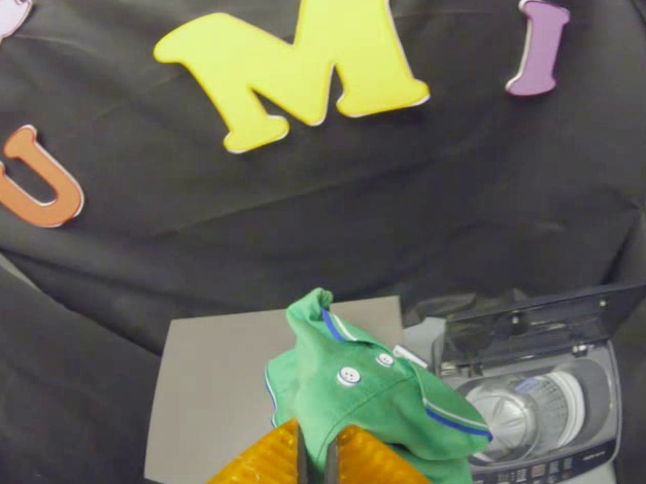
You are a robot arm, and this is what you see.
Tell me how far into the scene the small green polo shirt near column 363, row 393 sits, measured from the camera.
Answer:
The depth is 12.8 cm.
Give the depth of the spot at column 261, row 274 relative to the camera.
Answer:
About 89.9 cm from the camera.
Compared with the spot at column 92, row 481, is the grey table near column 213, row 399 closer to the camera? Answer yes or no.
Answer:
Yes.
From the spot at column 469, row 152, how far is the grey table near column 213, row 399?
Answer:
Roughly 69.5 cm.
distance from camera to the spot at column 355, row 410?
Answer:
It's roughly 12.1 cm from the lens.
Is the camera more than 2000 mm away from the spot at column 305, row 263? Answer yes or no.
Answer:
No.
